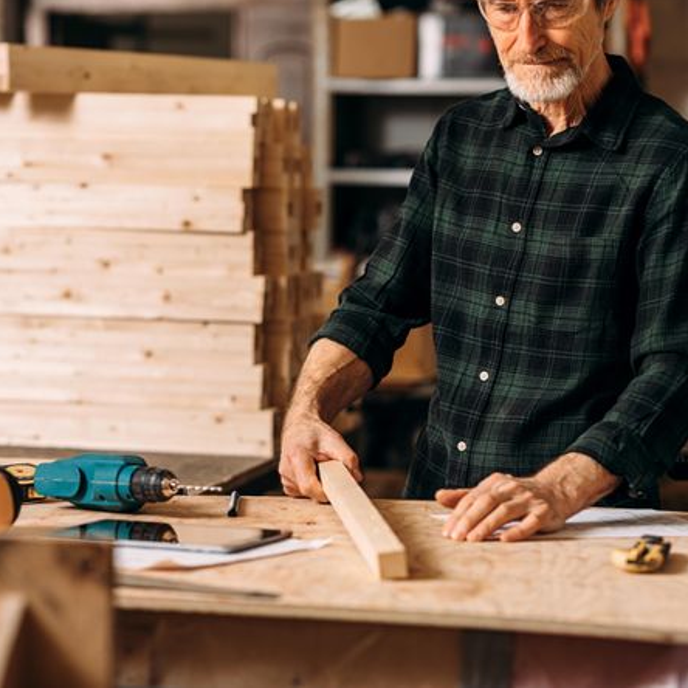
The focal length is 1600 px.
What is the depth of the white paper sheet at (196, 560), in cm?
222.3
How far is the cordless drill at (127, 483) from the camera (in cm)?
257.6
